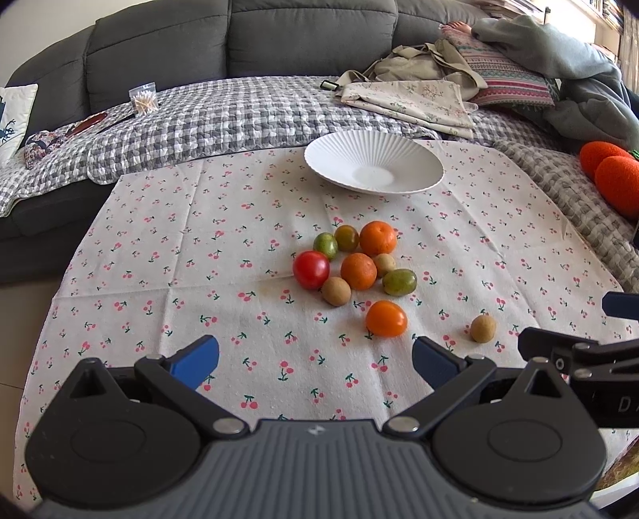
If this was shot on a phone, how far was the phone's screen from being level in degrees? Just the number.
44
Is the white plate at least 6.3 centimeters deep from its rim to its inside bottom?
no
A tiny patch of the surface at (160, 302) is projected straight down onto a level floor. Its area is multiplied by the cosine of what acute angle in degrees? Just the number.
0
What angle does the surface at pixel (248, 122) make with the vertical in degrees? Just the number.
62
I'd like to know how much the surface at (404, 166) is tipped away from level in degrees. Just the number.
25
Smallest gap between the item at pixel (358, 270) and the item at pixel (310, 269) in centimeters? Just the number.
1.2
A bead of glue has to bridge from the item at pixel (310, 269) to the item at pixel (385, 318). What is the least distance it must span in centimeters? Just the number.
5.4
